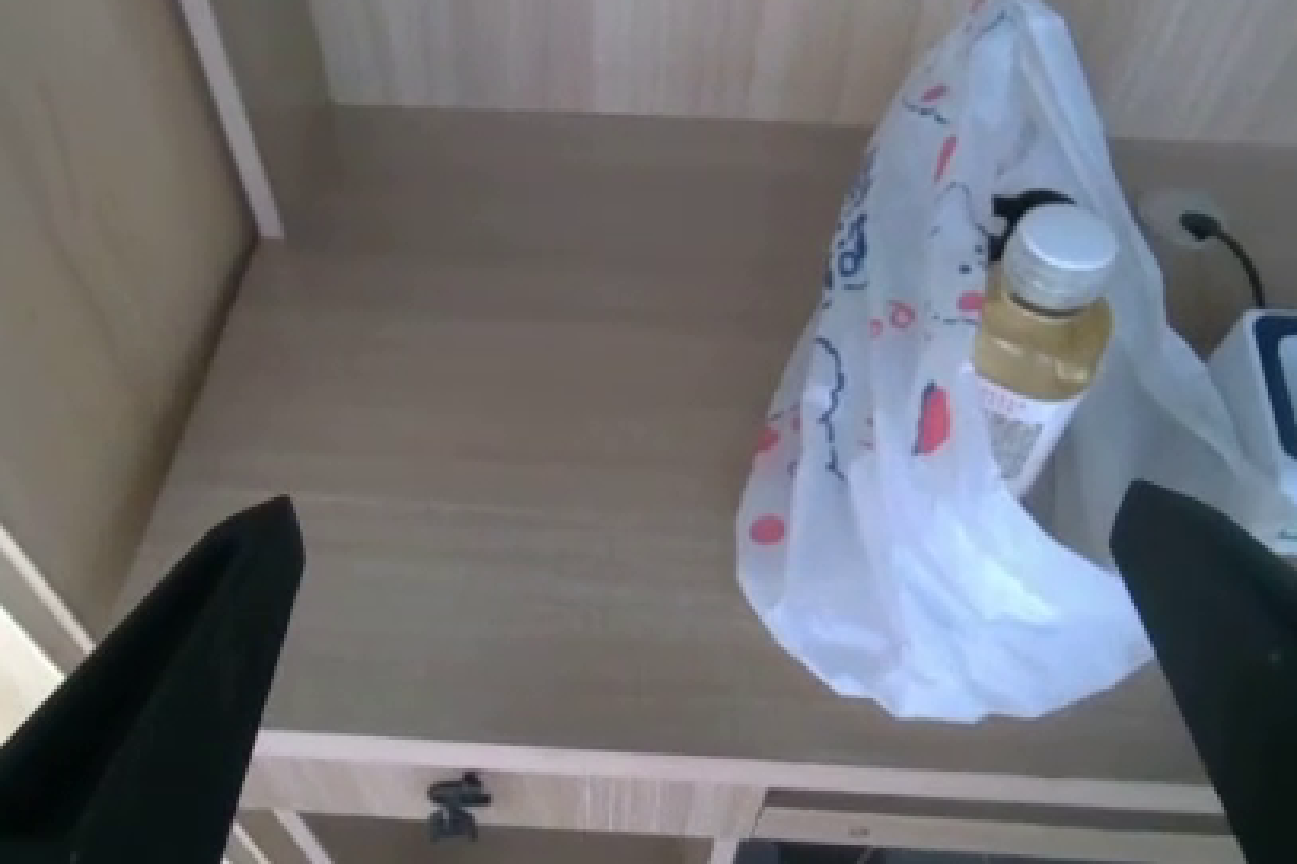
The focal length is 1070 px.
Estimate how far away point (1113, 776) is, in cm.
43.9
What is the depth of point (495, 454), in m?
0.538
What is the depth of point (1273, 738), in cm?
10.0
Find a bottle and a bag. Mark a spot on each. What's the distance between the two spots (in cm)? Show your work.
Bottle: pixel (1046, 323), depth ≈ 38.8 cm
Bag: pixel (941, 600), depth ≈ 39.9 cm
Difference in the image plane ≈ 10.8 cm
Depth difference = 39.9 - 38.8 = 1.1 cm
Straight-line distance = √(difference in the image plane² + depth difference²) = √(10.8² + 1.1²) = 10.9 cm
